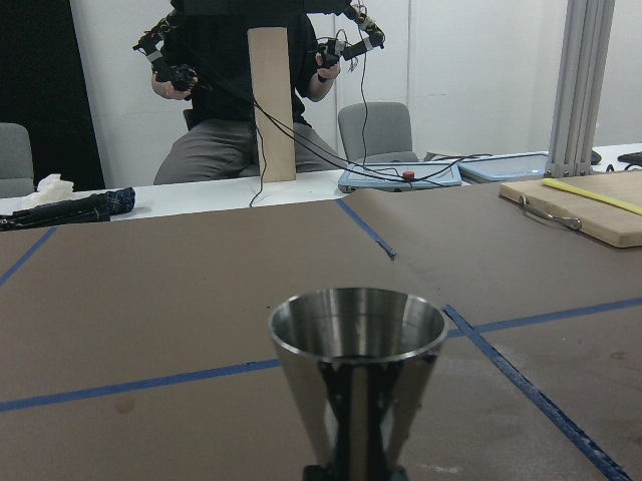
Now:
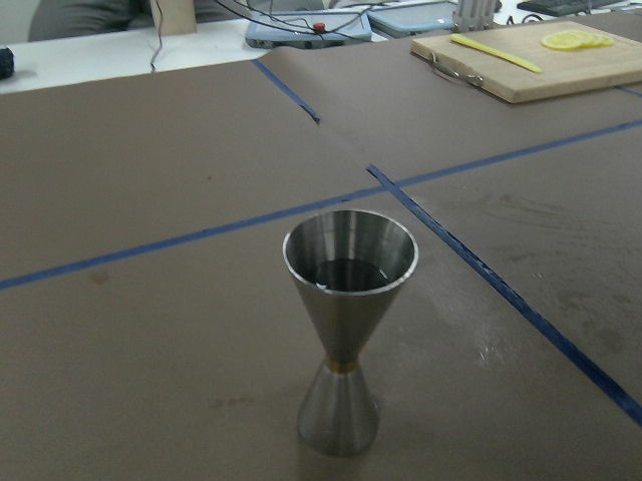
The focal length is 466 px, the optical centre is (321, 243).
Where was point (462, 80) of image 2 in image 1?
[558, 223]
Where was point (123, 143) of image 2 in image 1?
[195, 269]
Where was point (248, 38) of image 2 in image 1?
[340, 184]
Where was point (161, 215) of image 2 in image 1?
[208, 343]
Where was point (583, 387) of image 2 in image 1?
out of view
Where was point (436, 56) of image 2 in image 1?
[527, 199]
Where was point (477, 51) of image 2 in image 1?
[574, 195]
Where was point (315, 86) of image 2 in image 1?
[395, 224]
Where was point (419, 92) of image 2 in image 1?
[508, 233]
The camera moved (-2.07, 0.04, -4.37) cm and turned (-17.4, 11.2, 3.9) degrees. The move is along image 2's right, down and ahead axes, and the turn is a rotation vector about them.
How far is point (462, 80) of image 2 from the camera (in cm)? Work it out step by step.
Same point in image 1: (558, 223)
Lens distortion: small
With the camera's turn undone = (558, 223) rotated by (17.4, -11.2, -3.9) degrees = (456, 68)
Parallax in y = 68 - 80 = -12 px
Pixels from centre = 68 - 243 = -175 px
Depth = (focal length * move down - pixels from centre * move ahead) / parallax = (466 * 0.04 - (-175) * (-4.37)) / (-12) = (18.64 - 764.75) / (-12) = -746.11 / (-12) = 62.2 cm
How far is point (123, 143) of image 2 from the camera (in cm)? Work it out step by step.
Same point in image 1: (195, 269)
Lens distortion: small
With the camera's turn undone = (195, 269) rotated by (17.4, -11.2, -3.9) degrees = (82, 134)
Parallax in x = 82 - 123 = -41 px
Pixels from centre = 82 - 321 = -239 px
Depth = (focal length * move right - pixels from centre * move ahead) / parallax = (466 * (-2.07) - (-239) * (-4.37)) / (-41) = (-964.62 - 1044.43) / (-41) = -2009.05 / (-41) = 49.0 cm
